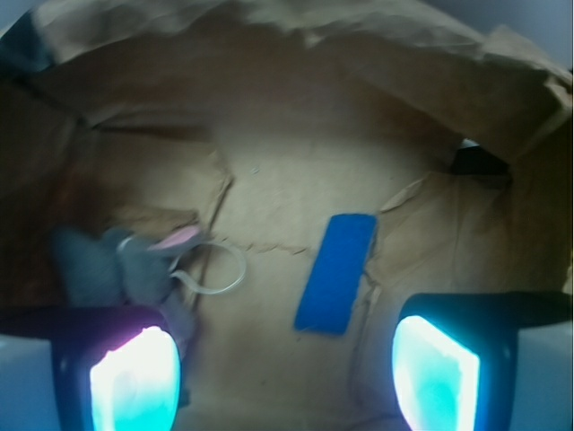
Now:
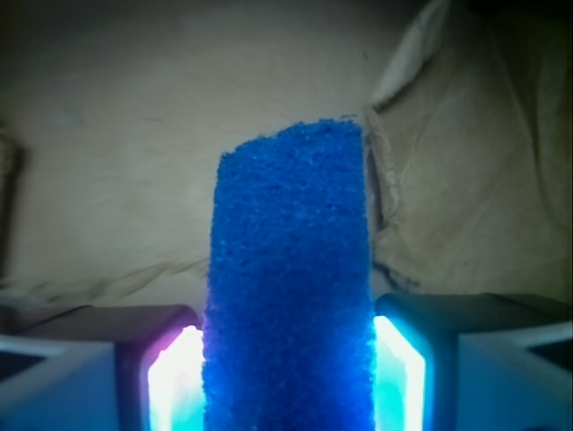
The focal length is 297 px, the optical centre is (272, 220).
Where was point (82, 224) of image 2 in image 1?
[247, 219]
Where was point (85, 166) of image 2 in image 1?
[254, 194]
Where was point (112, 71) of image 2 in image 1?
[275, 154]
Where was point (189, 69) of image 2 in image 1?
[309, 163]
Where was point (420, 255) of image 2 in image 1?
[385, 272]
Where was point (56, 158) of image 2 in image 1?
[241, 187]
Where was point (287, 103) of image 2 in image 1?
[348, 191]
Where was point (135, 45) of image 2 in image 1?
[288, 145]
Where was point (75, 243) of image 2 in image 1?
[243, 226]
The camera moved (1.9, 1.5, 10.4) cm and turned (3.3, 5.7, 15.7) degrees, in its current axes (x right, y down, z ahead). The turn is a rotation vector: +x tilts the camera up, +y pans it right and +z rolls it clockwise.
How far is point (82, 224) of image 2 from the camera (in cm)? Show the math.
In image 1: (247, 219)
Lens distortion: too large to triangulate
Estimated depth ≈ 7.6 cm
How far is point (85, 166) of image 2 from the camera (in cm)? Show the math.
In image 1: (254, 194)
Lens distortion: too large to triangulate
Estimated depth ≈ 7.8 cm
